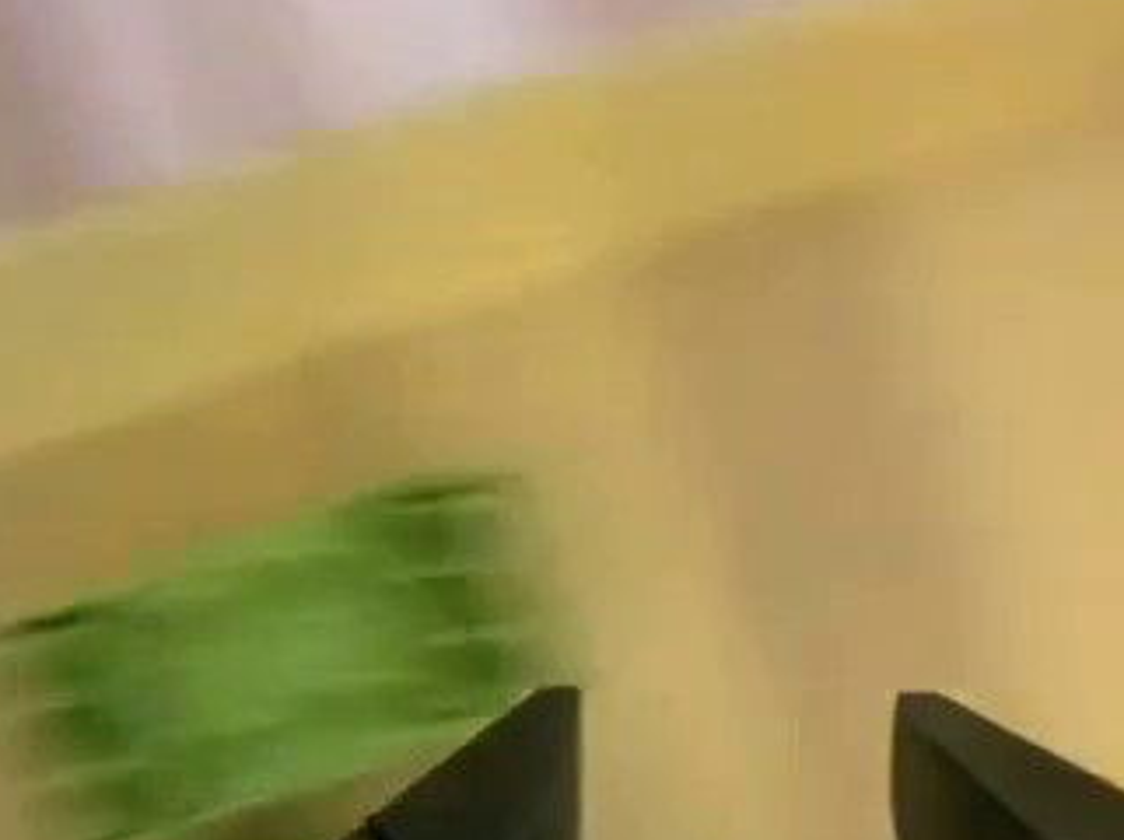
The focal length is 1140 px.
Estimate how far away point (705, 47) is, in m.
0.153
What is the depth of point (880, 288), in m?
0.159
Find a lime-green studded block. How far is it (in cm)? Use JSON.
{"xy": [365, 607], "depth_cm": 15.5}
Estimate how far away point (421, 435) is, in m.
0.156
